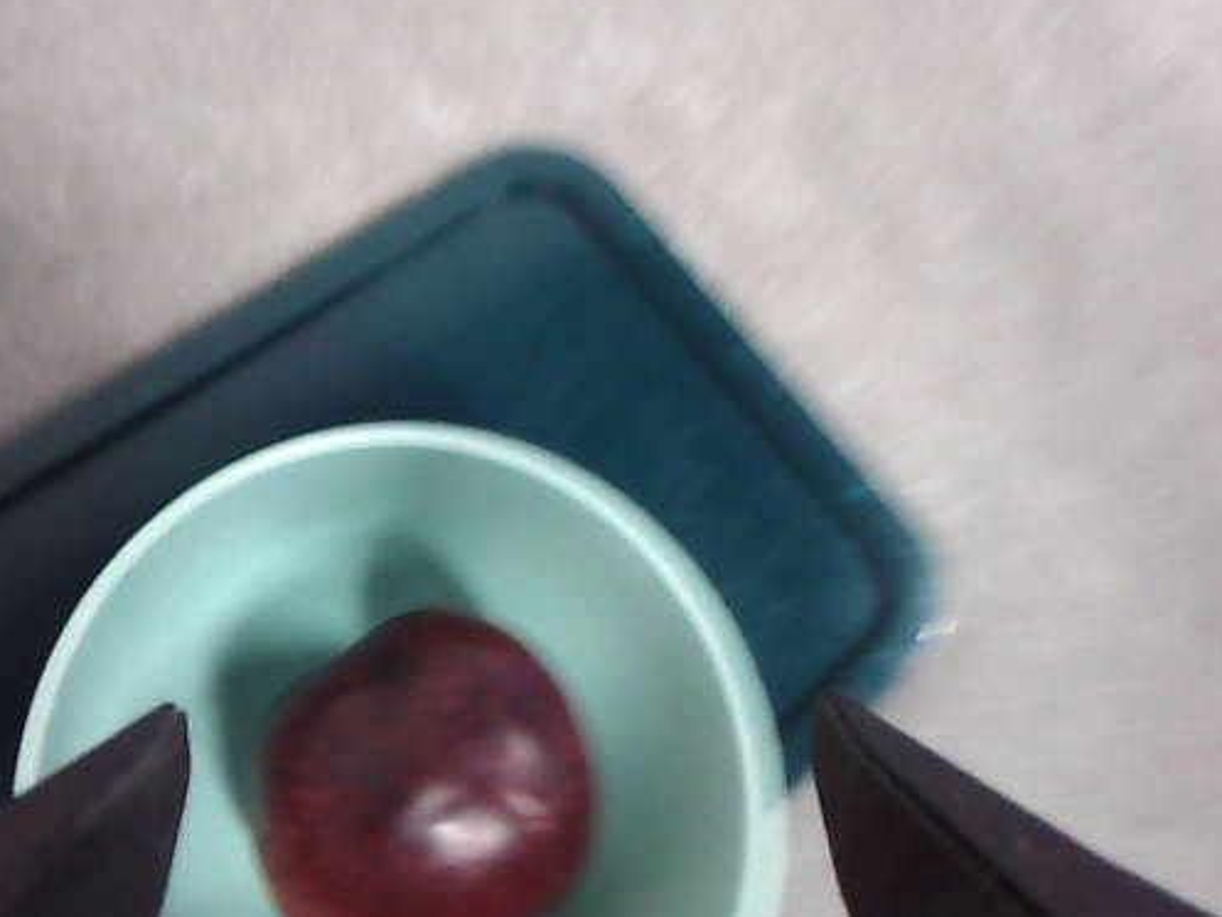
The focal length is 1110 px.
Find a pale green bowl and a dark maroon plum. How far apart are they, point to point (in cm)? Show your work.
Pale green bowl: pixel (347, 527), depth ≈ 22.0 cm
Dark maroon plum: pixel (429, 792), depth ≈ 18.1 cm
Offset in the image plane ≈ 4.5 cm
Depth offset = 22.0 − 18.1 = 3.9 cm
Total distance = √(offset in the image plane² + depth offset²) = √(4.5² + 3.9²) = 6.0 cm
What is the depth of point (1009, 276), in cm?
32.7
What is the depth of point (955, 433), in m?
0.303
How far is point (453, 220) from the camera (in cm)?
28.1
